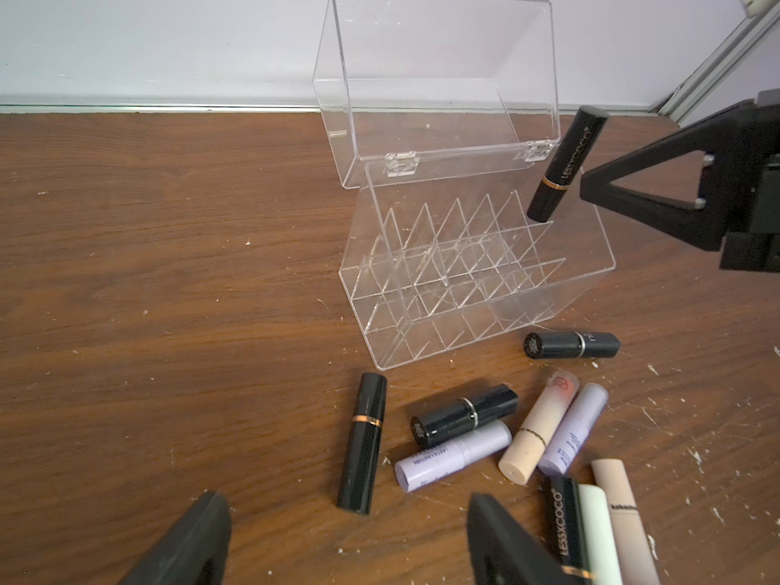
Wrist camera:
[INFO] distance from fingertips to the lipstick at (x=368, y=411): 13.0 cm.
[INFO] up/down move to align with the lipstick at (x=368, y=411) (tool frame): 7.2 cm down.
